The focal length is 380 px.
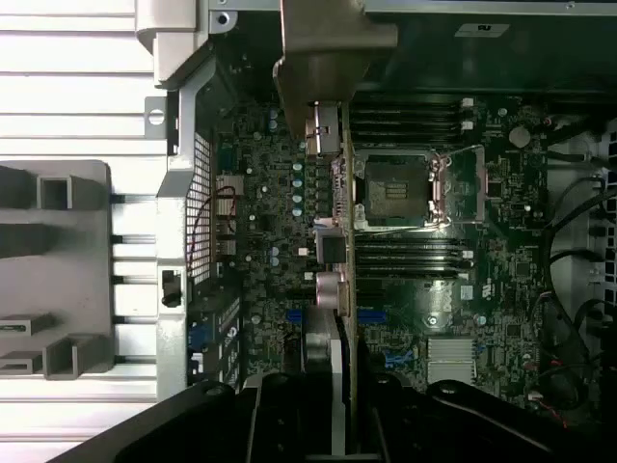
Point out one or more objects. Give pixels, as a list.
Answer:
- gpu [345,240]

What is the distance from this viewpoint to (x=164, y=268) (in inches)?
6.77

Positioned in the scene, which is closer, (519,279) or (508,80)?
(508,80)

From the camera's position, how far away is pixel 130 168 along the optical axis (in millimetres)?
367

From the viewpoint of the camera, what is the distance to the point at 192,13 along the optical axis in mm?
172

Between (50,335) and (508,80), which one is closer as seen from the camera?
(508,80)

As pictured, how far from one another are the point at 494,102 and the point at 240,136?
236mm

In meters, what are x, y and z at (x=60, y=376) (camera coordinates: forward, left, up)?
(0.325, 0.214, -0.122)

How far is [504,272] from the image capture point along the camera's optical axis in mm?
352

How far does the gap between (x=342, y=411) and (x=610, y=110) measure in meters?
0.400

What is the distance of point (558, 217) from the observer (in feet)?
1.153

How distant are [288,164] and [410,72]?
0.421 feet

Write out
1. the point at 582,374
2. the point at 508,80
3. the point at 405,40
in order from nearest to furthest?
the point at 405,40, the point at 508,80, the point at 582,374

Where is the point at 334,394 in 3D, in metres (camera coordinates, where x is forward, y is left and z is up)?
(0.110, -0.008, -0.046)

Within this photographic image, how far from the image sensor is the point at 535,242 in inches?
13.83

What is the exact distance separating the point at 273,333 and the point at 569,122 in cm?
33.9

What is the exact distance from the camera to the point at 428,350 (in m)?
0.355

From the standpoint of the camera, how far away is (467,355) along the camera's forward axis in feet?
1.165
